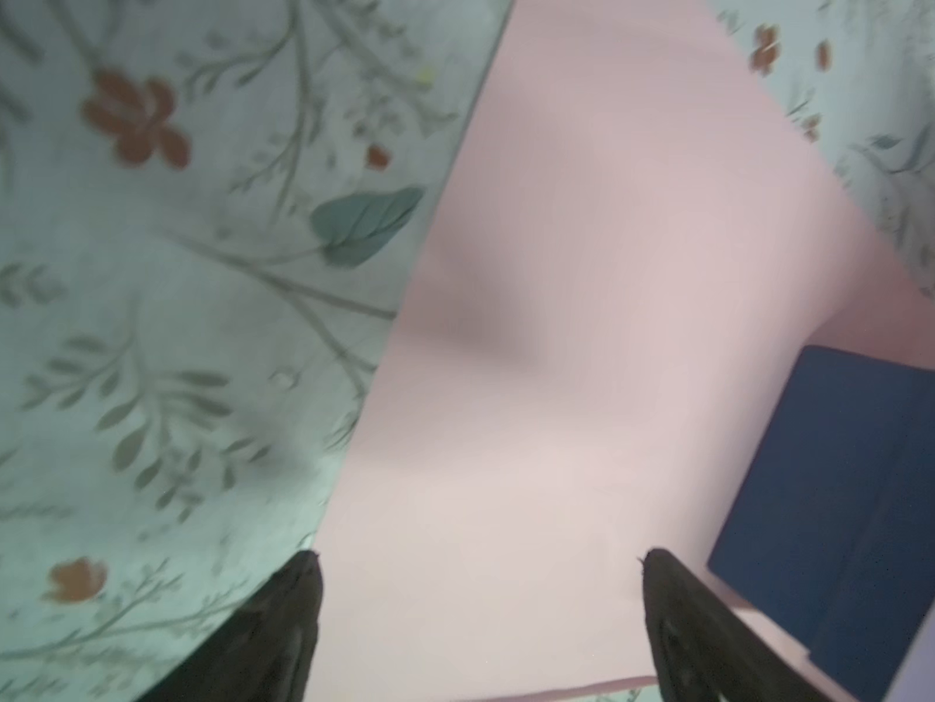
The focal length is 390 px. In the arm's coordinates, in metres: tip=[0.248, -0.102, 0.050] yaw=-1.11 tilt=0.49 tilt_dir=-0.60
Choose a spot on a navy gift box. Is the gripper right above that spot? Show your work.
Navy gift box: pixel (869, 504)
Where the gripper would land: (440, 479)
Error right in the picture ~ 0.173 m
Error up in the picture ~ -0.029 m
Picture right, in the arm's axes = (cos(yaw), sin(yaw)) = (cos(-1.11), sin(-1.11)) = (0.445, -0.896)
Picture up, in the arm's axes = (-sin(yaw), cos(yaw)) = (0.896, 0.445)
Move = error right * picture right + error up * picture up = 0.173 * (0.445, -0.896) + (-0.029) * (0.896, 0.445) = (0.051, -0.168) m
New position = tip + move = (0.248, -0.102) + (0.051, -0.168) = (0.299, -0.270) m
Length of the move = sqrt(0.051**2 + (-0.168)**2) = 0.176 m
Lined up (within 0.02 m)? 0.176 >= 0.02, so no
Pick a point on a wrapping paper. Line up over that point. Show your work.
Wrapping paper: pixel (564, 365)
Where the gripper would land: (440, 479)
Error right in the picture ~ 0.048 m
Error up in the picture ~ 0.032 m
Picture right, in the arm's axes = (cos(yaw), sin(yaw)) = (cos(-1.11), sin(-1.11)) = (0.445, -0.896)
Picture up, in the arm's axes = (-sin(yaw), cos(yaw)) = (0.896, 0.445)
Move = error right * picture right + error up * picture up = 0.048 * (0.445, -0.896) + 0.032 * (0.896, 0.445) = (0.050, -0.029) m
New position = tip + move = (0.248, -0.102) + (0.050, -0.029) = (0.298, -0.131) m
Length of the move = sqrt(0.050**2 + (-0.029)**2) = 0.058 m
Lined up before moving (within 0.02 m)? 0.058 >= 0.02, so no
